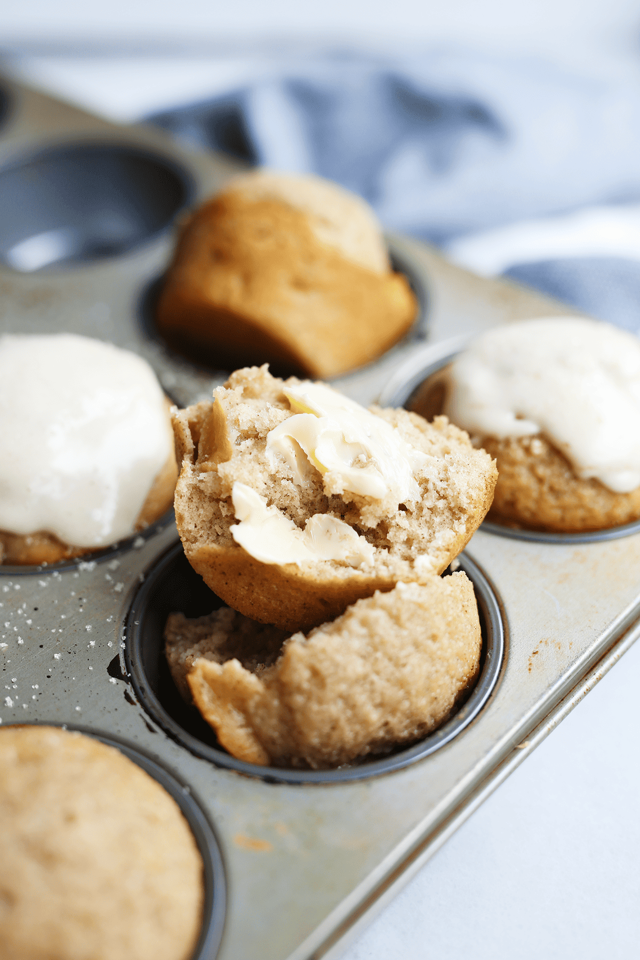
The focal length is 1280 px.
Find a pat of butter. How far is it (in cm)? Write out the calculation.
Location: (345, 446)
Opposite edges: (290, 417), (418, 488)
Apparent span = √((418 - 290)² + (488 - 417)²) = 146 px
Actual span ≈ 2.8 cm
Depth = focal length · actual span / apparent span = 1280 · 2.8 / 146 = 24.5 cm
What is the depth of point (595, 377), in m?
0.286
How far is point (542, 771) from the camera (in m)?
0.270
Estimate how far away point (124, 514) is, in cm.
28.1
